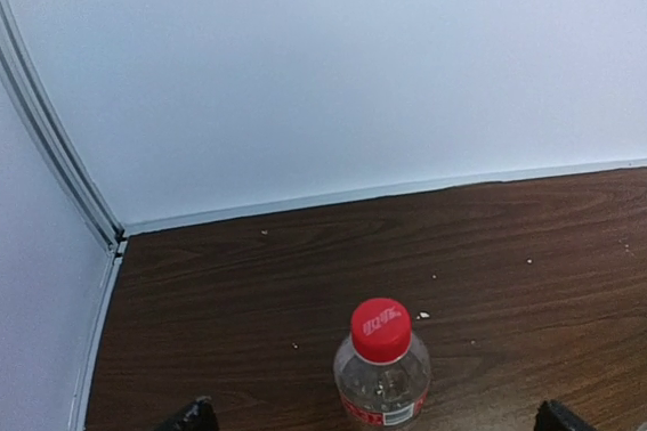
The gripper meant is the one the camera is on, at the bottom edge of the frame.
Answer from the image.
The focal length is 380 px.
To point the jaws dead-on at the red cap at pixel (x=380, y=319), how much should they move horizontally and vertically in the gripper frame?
Right by 2 millimetres, then down by 30 millimetres.

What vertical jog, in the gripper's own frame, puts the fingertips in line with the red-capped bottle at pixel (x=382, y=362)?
Down by 52 millimetres.

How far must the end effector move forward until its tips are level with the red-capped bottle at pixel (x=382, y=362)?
79 millimetres.

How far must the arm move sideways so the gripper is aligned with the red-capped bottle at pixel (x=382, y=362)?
Right by 4 millimetres.

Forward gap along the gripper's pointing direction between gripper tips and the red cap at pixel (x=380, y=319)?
86 millimetres.

